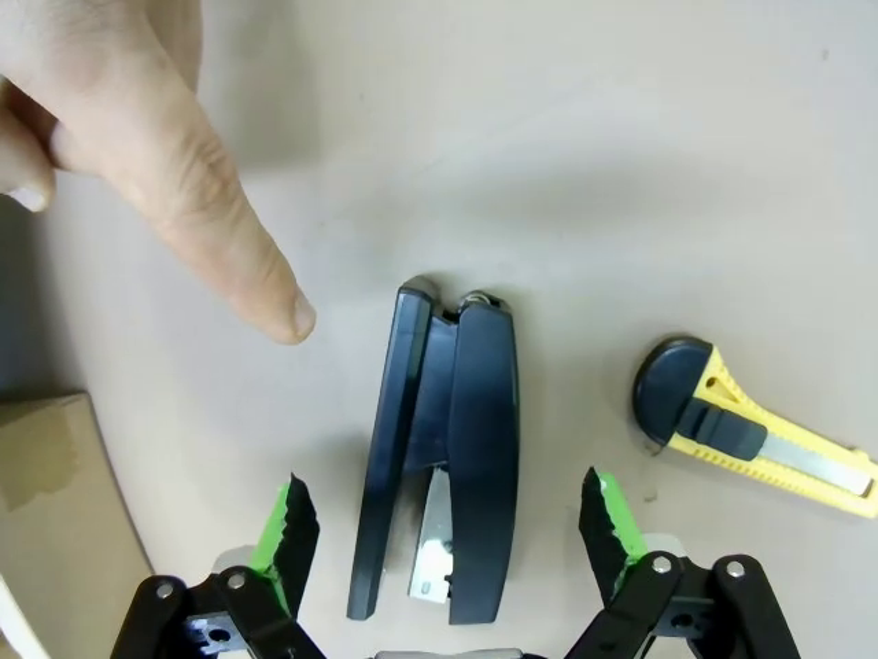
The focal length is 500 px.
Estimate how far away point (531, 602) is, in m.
0.184
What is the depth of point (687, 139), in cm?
14.2
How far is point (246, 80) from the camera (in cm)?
15.7
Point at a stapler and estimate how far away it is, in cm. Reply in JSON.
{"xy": [446, 422], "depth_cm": 14.7}
